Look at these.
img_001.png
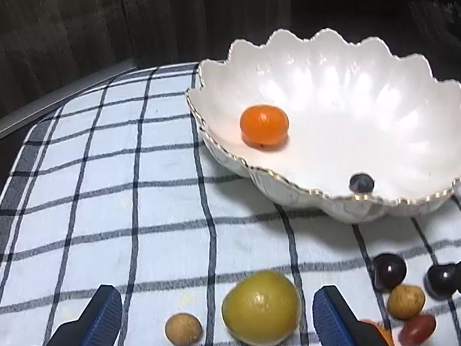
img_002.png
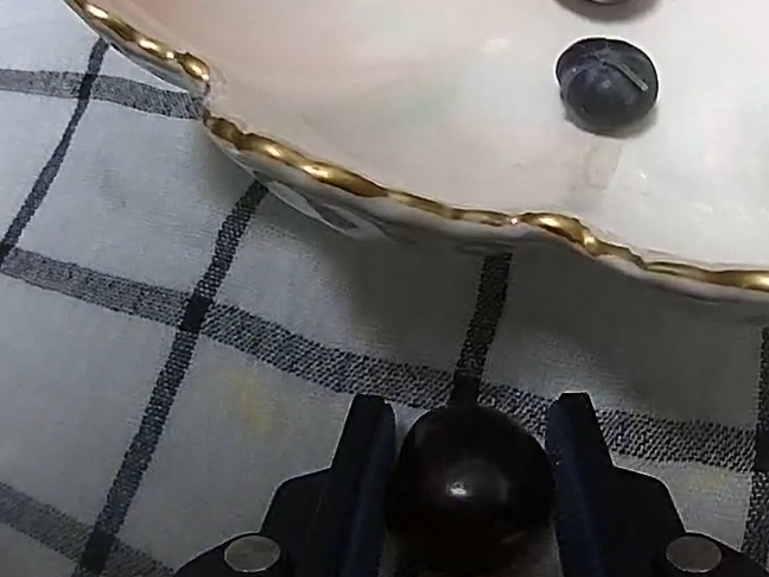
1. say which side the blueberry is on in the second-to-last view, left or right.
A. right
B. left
A. right
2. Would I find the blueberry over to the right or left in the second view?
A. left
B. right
B. right
